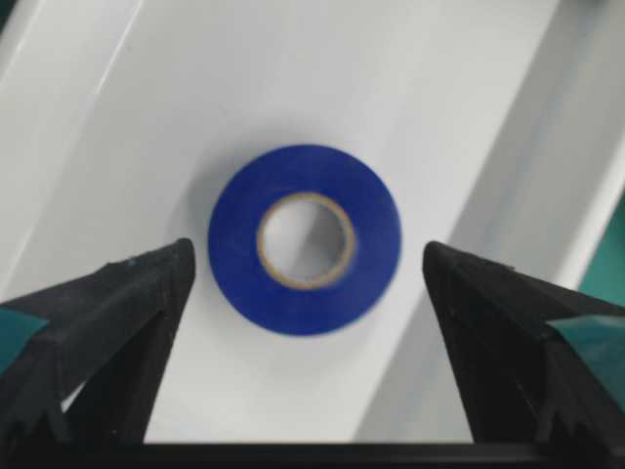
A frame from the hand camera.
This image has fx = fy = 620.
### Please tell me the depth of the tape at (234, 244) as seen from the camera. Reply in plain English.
The camera sees the tape at (234, 244) at a depth of 0.238 meters.

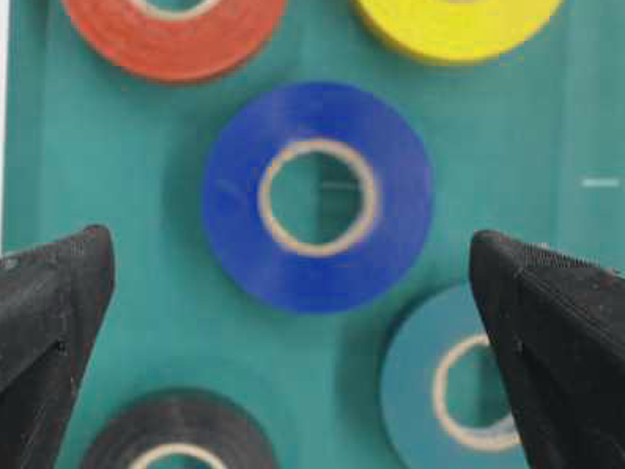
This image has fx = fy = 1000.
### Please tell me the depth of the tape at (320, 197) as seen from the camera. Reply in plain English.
The camera sees the tape at (320, 197) at a depth of 0.347 meters.

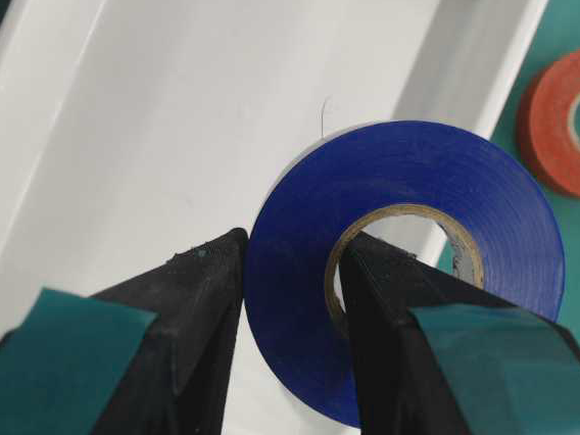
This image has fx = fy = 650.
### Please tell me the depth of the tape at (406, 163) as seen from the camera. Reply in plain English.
The camera sees the tape at (406, 163) at a depth of 0.134 meters.

